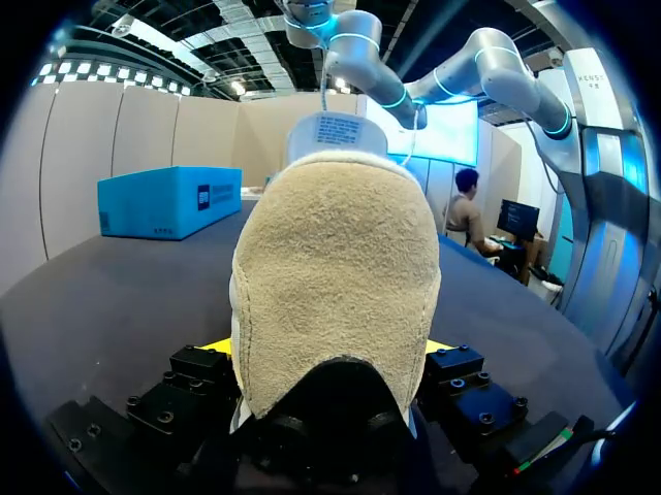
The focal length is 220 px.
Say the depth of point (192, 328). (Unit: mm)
Roughly 148 mm.

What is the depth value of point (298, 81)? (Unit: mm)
That's 4454 mm.

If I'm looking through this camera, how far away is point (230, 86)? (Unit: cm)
I'd estimate 403.5 cm.

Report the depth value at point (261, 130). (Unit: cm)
I'd say 223.9 cm.

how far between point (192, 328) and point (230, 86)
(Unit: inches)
I get 250.9 in.

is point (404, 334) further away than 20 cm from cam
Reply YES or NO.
NO

